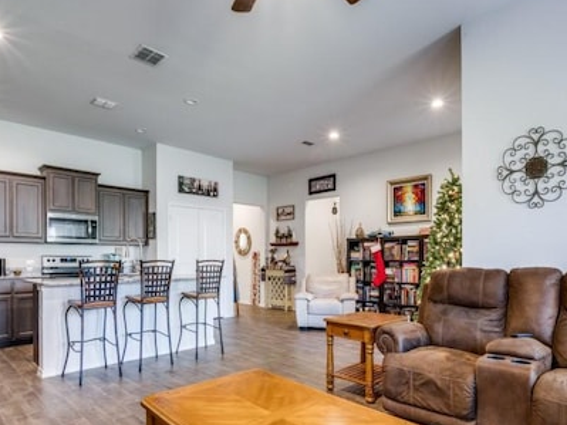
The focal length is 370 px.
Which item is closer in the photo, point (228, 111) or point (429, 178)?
point (228, 111)

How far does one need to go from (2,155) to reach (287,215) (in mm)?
5042

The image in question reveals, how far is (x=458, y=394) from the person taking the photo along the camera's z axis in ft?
7.06

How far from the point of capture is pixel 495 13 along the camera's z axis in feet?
10.8

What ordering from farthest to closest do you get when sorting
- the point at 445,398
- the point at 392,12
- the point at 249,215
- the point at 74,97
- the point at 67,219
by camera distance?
1. the point at 249,215
2. the point at 67,219
3. the point at 74,97
4. the point at 392,12
5. the point at 445,398

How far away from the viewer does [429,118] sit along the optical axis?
5410 millimetres

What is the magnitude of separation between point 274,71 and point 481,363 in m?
3.36

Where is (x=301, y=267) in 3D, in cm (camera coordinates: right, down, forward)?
(41, 124, 791)

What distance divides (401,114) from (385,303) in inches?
121

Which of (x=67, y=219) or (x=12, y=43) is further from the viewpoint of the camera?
(x=67, y=219)

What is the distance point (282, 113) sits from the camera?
5.25 meters

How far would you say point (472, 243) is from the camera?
321 cm

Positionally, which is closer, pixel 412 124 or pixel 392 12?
pixel 392 12

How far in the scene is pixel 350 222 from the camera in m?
7.22

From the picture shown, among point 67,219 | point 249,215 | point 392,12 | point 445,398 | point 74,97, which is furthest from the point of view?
point 249,215

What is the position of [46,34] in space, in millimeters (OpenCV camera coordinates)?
(-2029, -1486, 3488)

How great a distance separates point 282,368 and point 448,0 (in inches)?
142

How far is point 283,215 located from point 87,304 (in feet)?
17.5

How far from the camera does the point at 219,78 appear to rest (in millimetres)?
4301

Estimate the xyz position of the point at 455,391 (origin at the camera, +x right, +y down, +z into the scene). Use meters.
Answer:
(1.08, 1.12, 2.16)

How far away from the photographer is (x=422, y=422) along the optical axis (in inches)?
91.6

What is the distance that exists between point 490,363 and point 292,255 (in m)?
6.14

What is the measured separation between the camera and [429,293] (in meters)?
3.02
